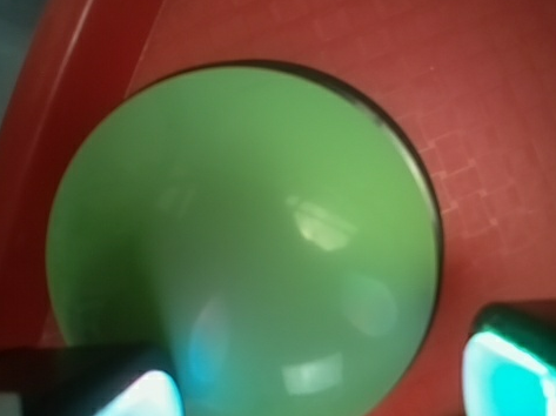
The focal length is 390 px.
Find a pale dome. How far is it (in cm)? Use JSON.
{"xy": [246, 255], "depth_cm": 6.4}
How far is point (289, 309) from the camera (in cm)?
6.5
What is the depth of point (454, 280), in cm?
9.9
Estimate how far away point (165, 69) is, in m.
0.092
